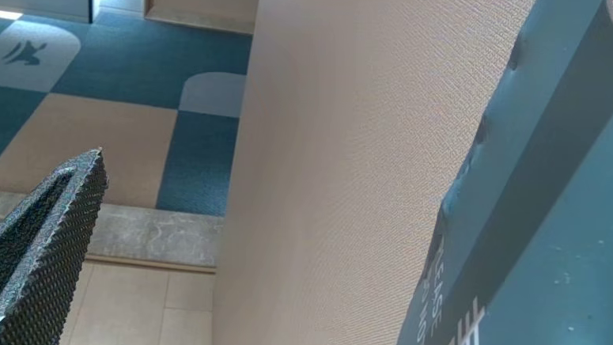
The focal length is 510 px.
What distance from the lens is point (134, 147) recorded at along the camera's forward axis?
1.784m

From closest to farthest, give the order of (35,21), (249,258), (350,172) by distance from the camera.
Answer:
(350,172)
(249,258)
(35,21)

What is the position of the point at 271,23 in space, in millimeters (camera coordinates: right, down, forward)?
(-51, -213, 747)

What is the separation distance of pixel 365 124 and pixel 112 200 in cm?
135.1

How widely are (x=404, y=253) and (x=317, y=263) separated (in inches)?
5.93

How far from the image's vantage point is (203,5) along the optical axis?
2979mm

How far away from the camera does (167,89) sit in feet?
7.264

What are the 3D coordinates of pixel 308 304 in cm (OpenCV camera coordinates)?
(0.2, 10.6, 40.9)

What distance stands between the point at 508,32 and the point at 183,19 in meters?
3.039

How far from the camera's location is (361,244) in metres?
0.310

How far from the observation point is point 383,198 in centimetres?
28.4

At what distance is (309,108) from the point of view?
466mm

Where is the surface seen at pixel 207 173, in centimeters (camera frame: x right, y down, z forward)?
(-33.9, 0.5, 173.2)

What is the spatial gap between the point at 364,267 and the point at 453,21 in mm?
143

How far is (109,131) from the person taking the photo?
1836 millimetres

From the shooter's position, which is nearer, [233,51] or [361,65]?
[361,65]

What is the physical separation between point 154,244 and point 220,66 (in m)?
1.335

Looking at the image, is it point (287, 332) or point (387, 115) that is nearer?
point (387, 115)

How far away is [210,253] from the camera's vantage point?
4.565 ft

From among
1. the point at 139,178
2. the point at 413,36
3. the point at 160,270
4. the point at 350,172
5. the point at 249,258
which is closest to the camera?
the point at 413,36

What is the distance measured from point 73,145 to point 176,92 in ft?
1.935

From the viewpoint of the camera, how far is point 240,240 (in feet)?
2.810

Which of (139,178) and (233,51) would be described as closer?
(139,178)
